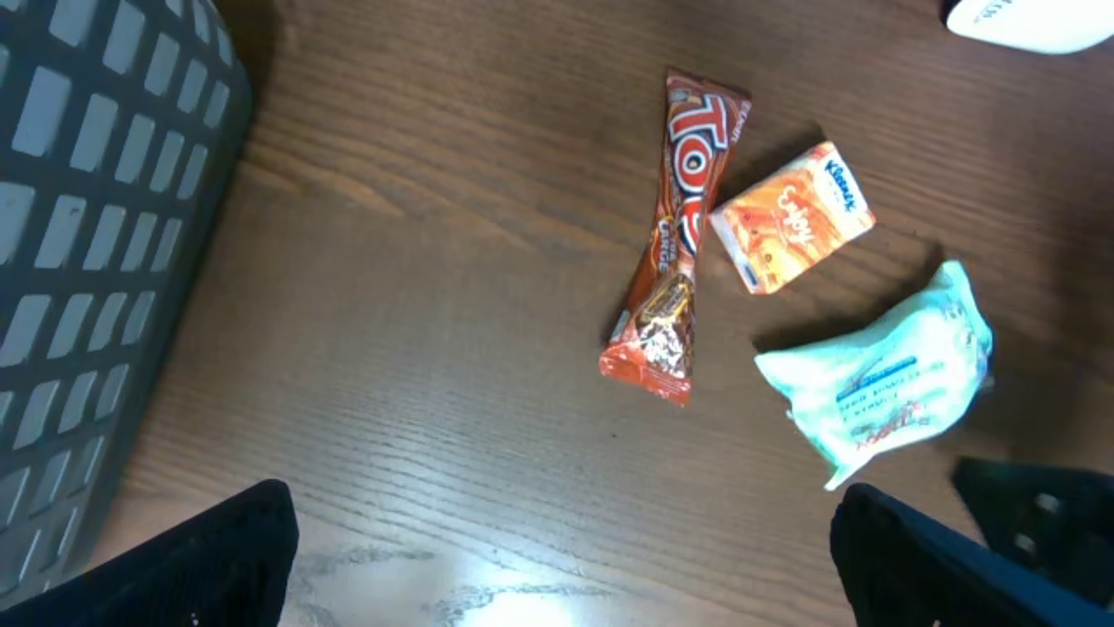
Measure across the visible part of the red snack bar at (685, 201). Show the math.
Physical span ≈ 17.1 cm
Edges: (642, 385), (714, 83)
Apparent span = √((714 − 642)² + (385 − 83)²) = 310 px
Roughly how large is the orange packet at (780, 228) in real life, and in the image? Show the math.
Physical span ≈ 7.6 cm
Edges: (731, 259), (855, 181)
Apparent span = √((855 − 731)² + (259 − 181)²) = 146 px
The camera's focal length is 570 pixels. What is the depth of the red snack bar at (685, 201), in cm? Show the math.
Depth = focal length × physical span / apparent span = 570 × 17.1 / 310 = 31.4 cm
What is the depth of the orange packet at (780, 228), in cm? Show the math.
Depth = focal length × physical span / apparent span = 570 × 7.6 / 146 = 29.7 cm
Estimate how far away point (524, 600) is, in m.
0.32
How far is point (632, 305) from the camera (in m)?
0.31
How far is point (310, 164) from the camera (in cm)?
31.5
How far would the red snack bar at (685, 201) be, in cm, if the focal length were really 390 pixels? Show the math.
Depth = focal length × physical span / apparent span = 390 × 17.1 / 310 = 21.5 cm
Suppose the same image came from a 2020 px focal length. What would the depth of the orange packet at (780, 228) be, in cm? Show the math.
Depth = focal length × physical span / apparent span = 2020 × 7.6 / 146 = 105.2 cm
